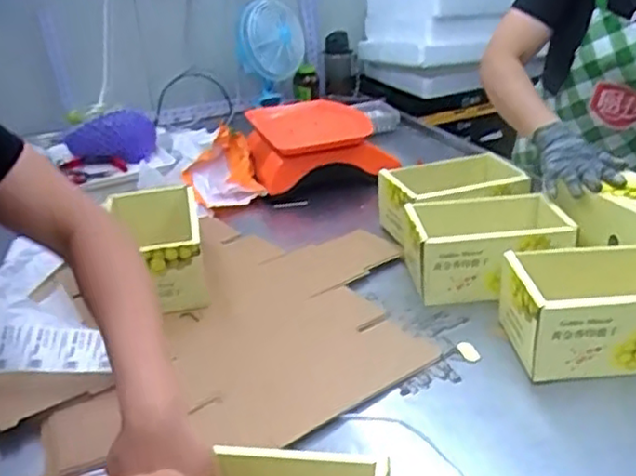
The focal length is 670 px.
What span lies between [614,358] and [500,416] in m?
0.161

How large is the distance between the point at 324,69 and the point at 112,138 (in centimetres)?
70.2

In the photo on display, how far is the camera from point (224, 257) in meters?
1.139

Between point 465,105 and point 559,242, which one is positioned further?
point 465,105

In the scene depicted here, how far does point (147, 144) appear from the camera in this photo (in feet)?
4.493

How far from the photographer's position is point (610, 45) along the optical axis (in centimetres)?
114.0

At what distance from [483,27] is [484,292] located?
97.7cm

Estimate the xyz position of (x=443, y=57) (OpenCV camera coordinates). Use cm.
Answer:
(31.0, -44.5, 164.8)

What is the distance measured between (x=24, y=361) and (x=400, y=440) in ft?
1.502

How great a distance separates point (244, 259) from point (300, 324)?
0.703ft

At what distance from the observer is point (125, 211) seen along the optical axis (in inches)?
42.77

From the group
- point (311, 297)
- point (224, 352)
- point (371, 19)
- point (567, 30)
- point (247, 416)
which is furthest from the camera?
point (371, 19)

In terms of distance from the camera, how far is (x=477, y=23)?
1706 mm

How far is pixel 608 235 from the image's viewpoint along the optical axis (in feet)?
3.093

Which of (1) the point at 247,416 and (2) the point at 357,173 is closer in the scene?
(1) the point at 247,416

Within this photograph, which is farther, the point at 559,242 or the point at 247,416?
the point at 559,242

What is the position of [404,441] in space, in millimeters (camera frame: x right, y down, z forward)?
(97, 226, 746)

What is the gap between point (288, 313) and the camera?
965 mm

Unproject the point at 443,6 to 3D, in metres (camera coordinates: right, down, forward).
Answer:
(0.312, -0.575, 1.660)

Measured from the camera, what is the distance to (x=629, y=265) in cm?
87.5

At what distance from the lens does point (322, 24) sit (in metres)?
1.837

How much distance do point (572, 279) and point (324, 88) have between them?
1131 mm

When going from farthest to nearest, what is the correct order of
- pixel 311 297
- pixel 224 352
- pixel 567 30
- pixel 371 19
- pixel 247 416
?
1. pixel 371 19
2. pixel 567 30
3. pixel 311 297
4. pixel 224 352
5. pixel 247 416
